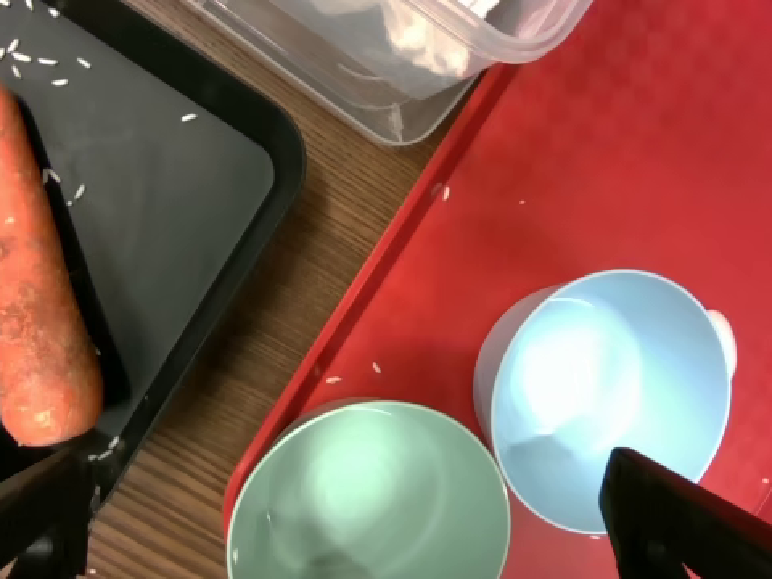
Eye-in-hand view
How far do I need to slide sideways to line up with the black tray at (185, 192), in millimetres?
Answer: left by 75
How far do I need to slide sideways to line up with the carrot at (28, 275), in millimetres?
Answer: left by 126
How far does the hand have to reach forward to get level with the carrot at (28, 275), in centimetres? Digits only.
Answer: 11.3
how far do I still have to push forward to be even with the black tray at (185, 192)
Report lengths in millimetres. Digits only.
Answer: 160
